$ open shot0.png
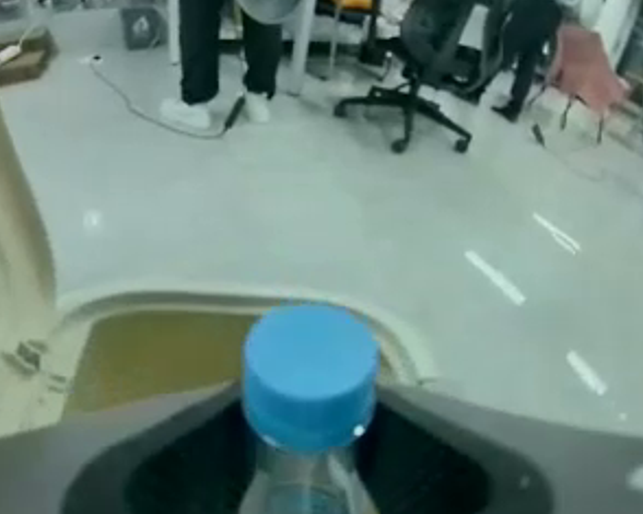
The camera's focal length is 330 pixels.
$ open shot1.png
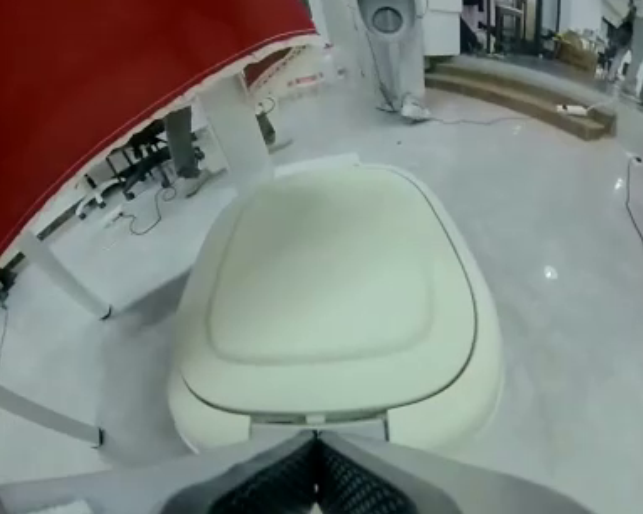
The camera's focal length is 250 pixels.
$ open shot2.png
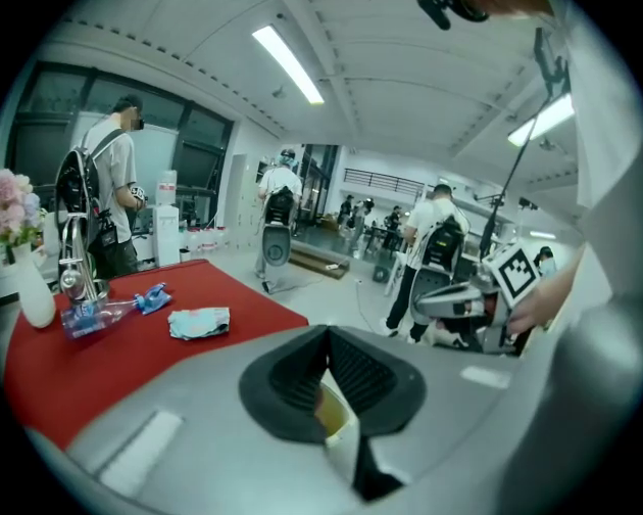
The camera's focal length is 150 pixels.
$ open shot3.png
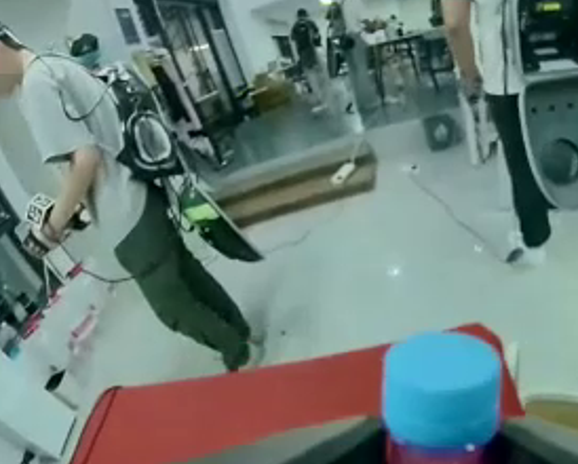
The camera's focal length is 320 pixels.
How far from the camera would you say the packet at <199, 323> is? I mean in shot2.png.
Depth: 307 millimeters.

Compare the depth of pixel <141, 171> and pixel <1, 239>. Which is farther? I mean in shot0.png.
Pixel <141, 171> sits farther back.

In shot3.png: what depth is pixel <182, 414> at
The camera is 384 millimeters from pixel <182, 414>.

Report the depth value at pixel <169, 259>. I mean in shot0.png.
Approximately 723 millimeters.

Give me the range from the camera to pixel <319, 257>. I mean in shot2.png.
Looks like 3124 millimeters.

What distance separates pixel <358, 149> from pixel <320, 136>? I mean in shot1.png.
I get 346 millimeters.

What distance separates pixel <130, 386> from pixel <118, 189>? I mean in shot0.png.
Best guess: 835 millimeters.

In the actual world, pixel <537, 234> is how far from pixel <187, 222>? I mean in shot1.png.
roughly 1371 millimeters

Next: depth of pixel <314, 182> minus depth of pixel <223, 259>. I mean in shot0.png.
Pixel <314, 182> is 295 millimeters farther back.

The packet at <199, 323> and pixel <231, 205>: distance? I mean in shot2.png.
roughly 2732 millimeters

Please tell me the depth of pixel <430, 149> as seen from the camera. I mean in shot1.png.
It's 1196 millimeters away.

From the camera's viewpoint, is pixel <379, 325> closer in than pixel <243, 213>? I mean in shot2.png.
Yes

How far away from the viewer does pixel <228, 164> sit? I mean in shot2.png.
Somewhere near 2316 millimeters.

